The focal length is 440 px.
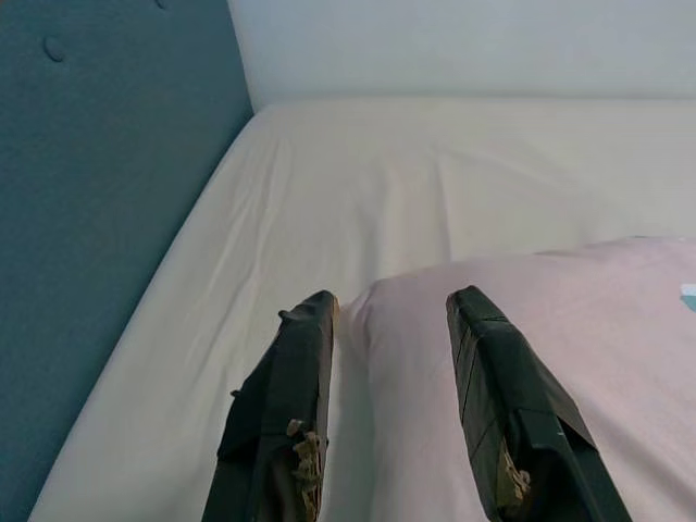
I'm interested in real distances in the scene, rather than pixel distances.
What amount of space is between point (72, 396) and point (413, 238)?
0.419 meters

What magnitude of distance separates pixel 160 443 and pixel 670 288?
0.426m

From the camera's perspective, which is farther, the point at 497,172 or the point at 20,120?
the point at 497,172

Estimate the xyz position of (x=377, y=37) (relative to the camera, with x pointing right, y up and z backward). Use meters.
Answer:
(0.058, 0.395, -0.803)

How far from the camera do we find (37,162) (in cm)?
40.3

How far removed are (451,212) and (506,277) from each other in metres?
0.288

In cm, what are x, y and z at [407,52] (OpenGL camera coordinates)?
(11.3, 37.3, -81.4)

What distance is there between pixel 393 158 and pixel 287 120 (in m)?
0.233

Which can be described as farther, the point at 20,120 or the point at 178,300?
the point at 178,300

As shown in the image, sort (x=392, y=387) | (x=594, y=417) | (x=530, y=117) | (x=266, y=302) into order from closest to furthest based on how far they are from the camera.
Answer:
(x=594, y=417)
(x=392, y=387)
(x=266, y=302)
(x=530, y=117)

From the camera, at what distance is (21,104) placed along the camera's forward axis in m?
0.384

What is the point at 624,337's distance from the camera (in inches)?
10.41

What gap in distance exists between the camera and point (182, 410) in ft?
1.411

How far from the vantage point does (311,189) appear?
0.674 metres

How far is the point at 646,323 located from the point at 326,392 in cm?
26.6

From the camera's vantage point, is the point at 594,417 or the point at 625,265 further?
the point at 625,265

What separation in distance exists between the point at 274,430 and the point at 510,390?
36 mm

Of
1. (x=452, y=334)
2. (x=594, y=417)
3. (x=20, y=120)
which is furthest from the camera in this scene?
(x=20, y=120)

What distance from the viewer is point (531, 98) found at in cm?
82.7

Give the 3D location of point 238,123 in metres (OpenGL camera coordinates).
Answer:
(-0.203, 0.254, -0.850)

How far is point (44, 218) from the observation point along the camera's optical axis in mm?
415

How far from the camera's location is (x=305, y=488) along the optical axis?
6.8 centimetres

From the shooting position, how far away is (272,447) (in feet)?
0.204
